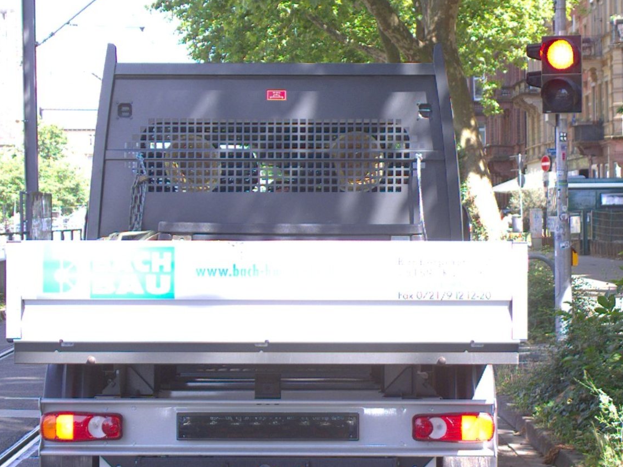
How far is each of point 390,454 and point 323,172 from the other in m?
2.38

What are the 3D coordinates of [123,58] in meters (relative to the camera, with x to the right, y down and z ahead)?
(-0.98, -0.91, 9.88)

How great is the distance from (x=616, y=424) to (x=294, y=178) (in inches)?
120

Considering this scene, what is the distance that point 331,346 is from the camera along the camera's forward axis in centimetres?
749

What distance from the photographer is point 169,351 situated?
751 cm

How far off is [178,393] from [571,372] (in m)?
4.61

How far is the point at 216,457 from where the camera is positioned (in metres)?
7.95

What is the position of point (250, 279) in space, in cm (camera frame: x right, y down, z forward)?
(-24, 18, 752)

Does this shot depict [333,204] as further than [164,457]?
Yes

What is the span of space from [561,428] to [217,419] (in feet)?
16.0

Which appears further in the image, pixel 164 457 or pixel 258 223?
pixel 258 223

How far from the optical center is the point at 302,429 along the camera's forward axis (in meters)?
7.93

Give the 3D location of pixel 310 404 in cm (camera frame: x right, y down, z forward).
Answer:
(0, 79, 874)

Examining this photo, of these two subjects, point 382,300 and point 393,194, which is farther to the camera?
point 393,194

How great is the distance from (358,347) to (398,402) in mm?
1124

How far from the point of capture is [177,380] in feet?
30.4

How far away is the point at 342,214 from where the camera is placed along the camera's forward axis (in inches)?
392

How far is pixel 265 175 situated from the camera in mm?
9921

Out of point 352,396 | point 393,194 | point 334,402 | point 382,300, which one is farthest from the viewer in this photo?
point 393,194

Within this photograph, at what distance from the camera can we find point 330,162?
32.5 ft

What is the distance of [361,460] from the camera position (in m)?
7.93

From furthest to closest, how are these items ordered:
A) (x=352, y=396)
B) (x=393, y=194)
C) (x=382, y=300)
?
(x=393, y=194), (x=352, y=396), (x=382, y=300)

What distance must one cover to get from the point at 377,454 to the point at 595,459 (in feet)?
10.4
